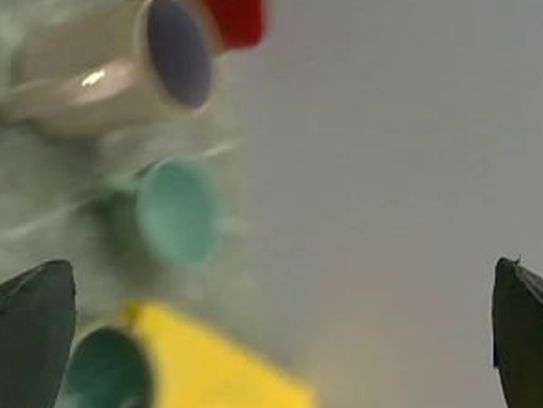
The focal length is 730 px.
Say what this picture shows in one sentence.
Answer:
A blurry, tilted view shows a cream mug, a mint-green cup, a darker green cup, and yellow and red objects on a greyish surface beside a plain grey area, with dark gripper fingers at the edges.
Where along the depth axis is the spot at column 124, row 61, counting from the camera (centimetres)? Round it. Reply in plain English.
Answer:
Close to 46 cm.
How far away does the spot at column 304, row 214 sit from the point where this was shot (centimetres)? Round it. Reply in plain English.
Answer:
I'd estimate 73 cm.
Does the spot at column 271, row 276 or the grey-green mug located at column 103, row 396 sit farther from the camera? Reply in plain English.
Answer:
The spot at column 271, row 276 sits farther back.
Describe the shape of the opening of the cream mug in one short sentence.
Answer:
The opening of the mug is round.
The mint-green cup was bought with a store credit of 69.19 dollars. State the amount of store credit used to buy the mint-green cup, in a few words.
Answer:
69.19 dollars
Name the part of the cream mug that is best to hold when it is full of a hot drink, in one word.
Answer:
Handle
